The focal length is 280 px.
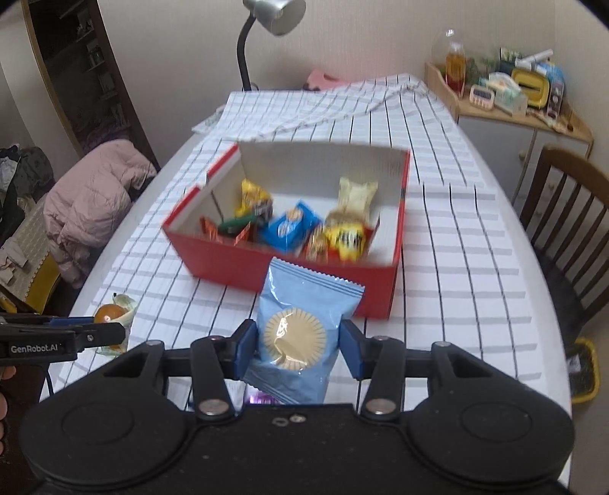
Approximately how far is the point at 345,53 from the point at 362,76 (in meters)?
0.11

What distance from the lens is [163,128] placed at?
1.13m

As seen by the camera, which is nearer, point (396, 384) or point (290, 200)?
point (396, 384)

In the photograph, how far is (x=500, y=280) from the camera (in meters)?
0.32

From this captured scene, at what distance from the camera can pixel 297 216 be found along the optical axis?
15.85 inches

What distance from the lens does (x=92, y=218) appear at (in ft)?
2.71

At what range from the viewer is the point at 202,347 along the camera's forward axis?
0.09 m

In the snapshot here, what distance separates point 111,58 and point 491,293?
10.218 ft

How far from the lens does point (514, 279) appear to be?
1.035 feet

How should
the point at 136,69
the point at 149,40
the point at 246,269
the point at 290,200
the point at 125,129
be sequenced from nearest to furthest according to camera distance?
the point at 246,269 → the point at 290,200 → the point at 149,40 → the point at 136,69 → the point at 125,129

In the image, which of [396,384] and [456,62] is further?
[456,62]

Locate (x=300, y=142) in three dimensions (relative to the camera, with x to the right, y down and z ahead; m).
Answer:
(0.002, -0.181, 0.412)

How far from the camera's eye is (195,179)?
59.8cm

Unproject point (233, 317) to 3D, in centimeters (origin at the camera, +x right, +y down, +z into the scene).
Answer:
(-8.5, 7.4, 35.5)

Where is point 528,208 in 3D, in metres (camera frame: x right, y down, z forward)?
(0.730, -0.165, 0.672)

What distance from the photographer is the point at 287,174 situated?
0.46m

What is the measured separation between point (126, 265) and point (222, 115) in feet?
1.98

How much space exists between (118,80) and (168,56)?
6.043ft

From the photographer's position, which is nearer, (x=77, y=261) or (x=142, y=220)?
(x=142, y=220)

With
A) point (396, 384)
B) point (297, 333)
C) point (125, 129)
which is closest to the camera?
point (396, 384)

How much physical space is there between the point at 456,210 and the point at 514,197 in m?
0.64

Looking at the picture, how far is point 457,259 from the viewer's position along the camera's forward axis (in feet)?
1.17

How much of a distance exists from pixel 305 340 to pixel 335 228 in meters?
0.21
